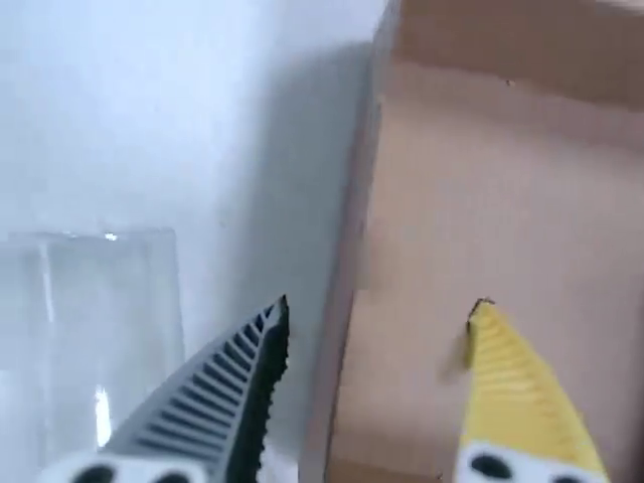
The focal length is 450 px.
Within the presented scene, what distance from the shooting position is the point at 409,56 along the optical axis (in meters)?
0.161

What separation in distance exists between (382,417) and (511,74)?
0.128m

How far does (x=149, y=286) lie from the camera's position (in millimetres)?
148

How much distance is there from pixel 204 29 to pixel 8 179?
0.264 feet

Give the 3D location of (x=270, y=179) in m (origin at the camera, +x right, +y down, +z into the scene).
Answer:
(-0.018, -0.022, 0.156)

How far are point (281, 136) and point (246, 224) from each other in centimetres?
3.3

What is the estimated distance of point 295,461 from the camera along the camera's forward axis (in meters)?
0.151

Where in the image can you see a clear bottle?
[96,322]

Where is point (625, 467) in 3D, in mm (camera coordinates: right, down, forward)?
(111, 82, 165)

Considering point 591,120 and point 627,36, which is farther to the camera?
point 591,120

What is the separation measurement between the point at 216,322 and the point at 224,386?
2.29 inches

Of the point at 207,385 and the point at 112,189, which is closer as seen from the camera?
the point at 207,385

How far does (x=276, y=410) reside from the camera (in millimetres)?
152

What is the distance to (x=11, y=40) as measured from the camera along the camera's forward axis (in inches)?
5.82

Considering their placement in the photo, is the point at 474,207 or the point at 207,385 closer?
the point at 207,385

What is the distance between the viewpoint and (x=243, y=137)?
0.511 ft

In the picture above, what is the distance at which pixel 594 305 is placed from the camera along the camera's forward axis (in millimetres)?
167

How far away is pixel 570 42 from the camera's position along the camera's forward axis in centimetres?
14.0
